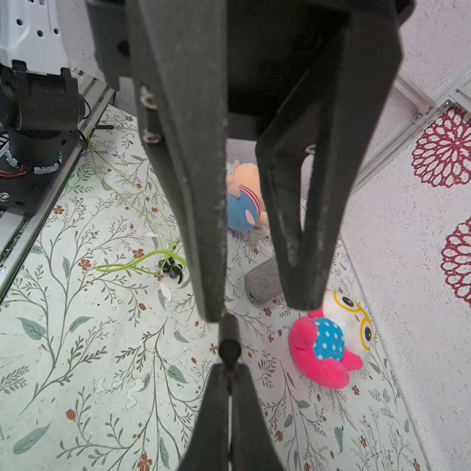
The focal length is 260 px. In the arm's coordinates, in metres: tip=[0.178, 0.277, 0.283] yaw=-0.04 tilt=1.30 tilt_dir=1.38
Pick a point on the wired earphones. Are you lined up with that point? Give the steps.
Wired earphones: at (171, 266)
Spot straight below the gripper: (94, 466)
Error right in the picture: about 0.032 m
Error up in the picture: about 0.235 m
Picture right, in the arm's axes = (cos(yaw), sin(yaw)) = (cos(-0.04), sin(-0.04)) = (0.999, -0.040)
Picture up, in the arm's axes = (-sin(yaw), cos(yaw)) = (0.040, 0.999)
Move = error right * picture right + error up * picture up = 0.032 * (0.999, -0.040) + 0.235 * (0.040, 0.999) = (0.041, 0.233) m
New position = tip + move = (0.178, 0.277) + (0.041, 0.233) = (0.219, 0.510) m
Distance to move = sqrt(0.041^2 + 0.233^2) = 0.237 m
Lined up (within 0.02 m)? 0.237 >= 0.02, so no
